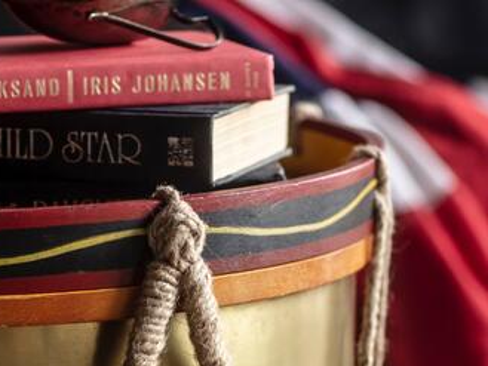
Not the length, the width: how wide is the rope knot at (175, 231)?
approximately 0.04 m
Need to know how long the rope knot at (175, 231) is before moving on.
approximately 0.06 m
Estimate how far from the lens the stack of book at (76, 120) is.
approximately 1.44 m
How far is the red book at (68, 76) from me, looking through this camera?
approximately 1.44 m
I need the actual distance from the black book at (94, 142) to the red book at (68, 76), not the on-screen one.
approximately 0.05 m
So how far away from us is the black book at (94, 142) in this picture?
approximately 1.44 m
